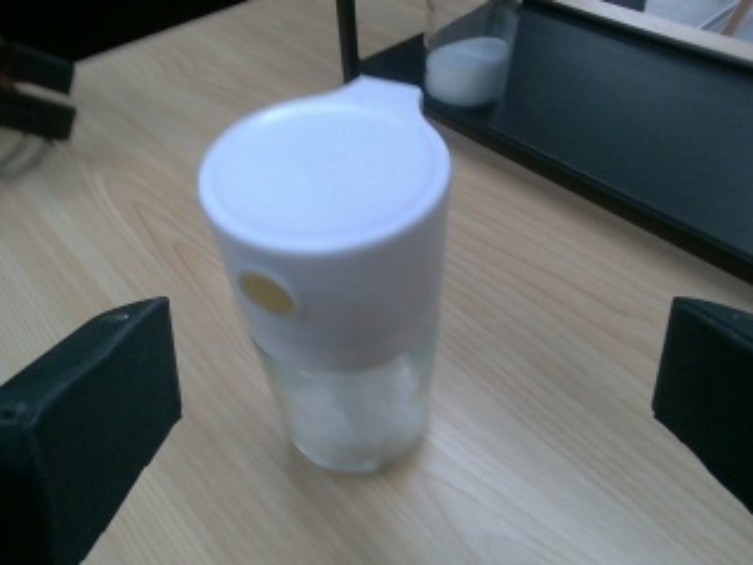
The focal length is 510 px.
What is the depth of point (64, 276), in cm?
27.6
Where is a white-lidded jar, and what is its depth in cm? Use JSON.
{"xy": [330, 271], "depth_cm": 10.6}
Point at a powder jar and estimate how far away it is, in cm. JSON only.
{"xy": [471, 55], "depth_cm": 32.6}
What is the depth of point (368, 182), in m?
0.113
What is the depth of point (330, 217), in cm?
10.6
